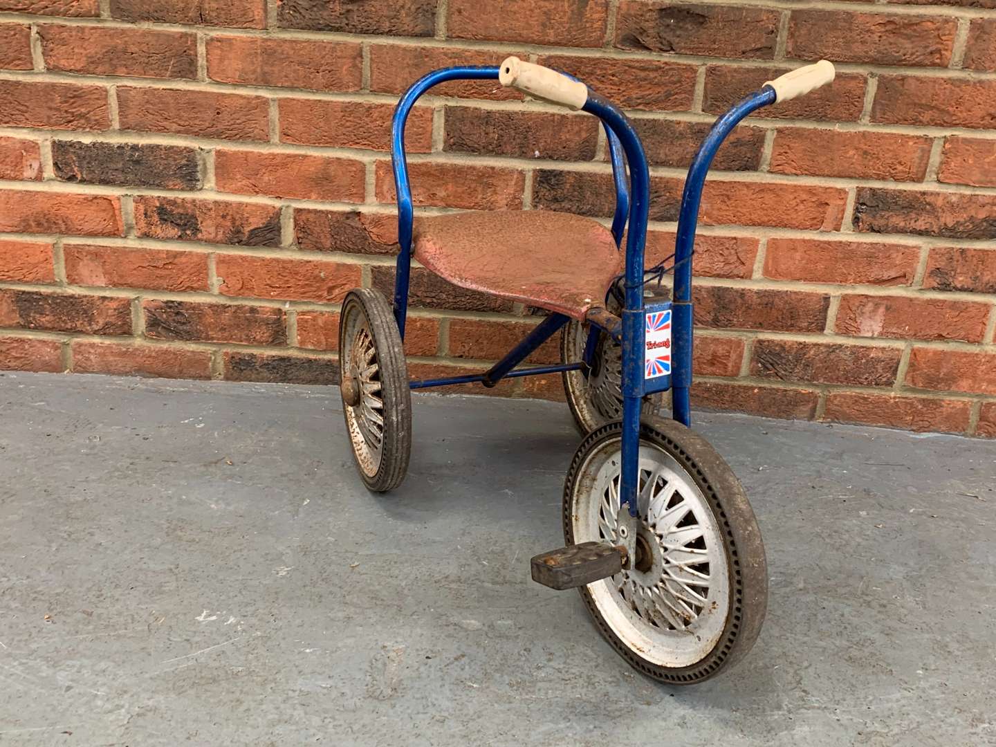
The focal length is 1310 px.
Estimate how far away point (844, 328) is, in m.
1.833
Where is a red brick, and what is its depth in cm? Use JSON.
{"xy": [851, 153], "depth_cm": 174.0}
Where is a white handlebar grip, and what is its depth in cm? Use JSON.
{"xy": [543, 83], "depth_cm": 110.7}
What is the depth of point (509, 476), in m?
1.671
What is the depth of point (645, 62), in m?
1.720
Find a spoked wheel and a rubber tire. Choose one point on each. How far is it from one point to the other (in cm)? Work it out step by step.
Spoked wheel: at (674, 552), depth ~ 126.5 cm
Rubber tire: at (730, 531), depth ~ 120.0 cm
Gap across the image ~ 5.2 cm
Depth gap = 126.5 - 120.0 = 6.5 cm
Straight-line distance = sqrt(gap across the image**2 + depth gap**2) = sqrt(5.2**2 + 6.5**2) = 8.3 cm
